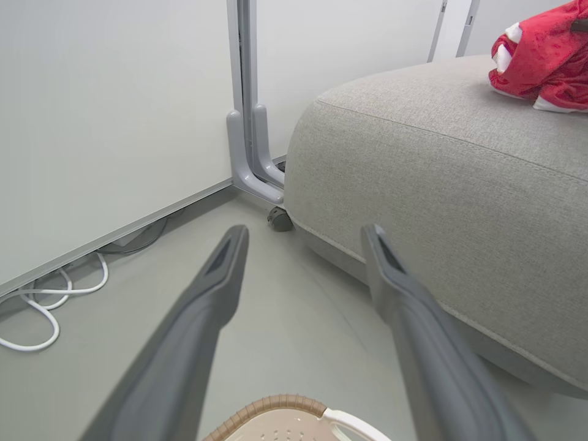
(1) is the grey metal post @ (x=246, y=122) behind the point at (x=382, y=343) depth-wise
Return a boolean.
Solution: True
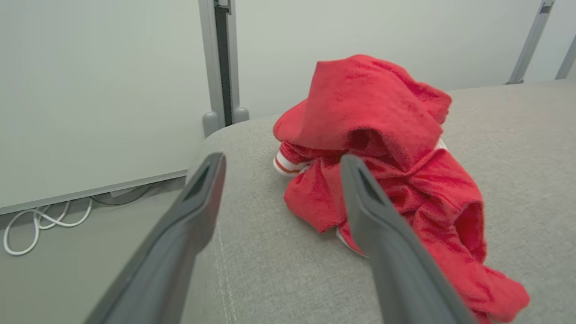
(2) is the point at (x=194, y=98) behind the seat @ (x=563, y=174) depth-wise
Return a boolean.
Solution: True
